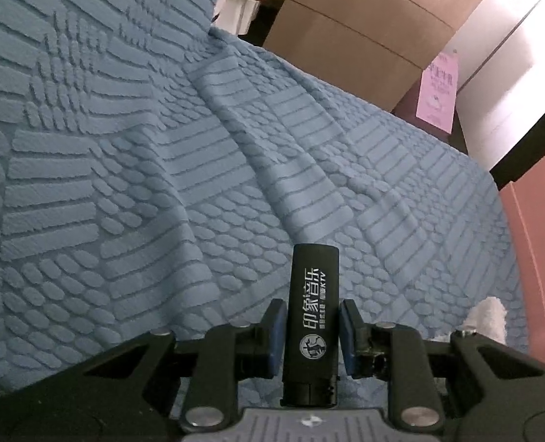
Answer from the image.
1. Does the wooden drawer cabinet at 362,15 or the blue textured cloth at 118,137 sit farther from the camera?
wooden drawer cabinet
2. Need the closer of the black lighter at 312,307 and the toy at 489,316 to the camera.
black lighter
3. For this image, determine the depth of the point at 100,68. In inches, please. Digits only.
7.3
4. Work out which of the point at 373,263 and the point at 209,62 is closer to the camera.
point at 373,263
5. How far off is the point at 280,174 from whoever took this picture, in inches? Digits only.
10.2
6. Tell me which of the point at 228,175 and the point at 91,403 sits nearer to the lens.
point at 91,403
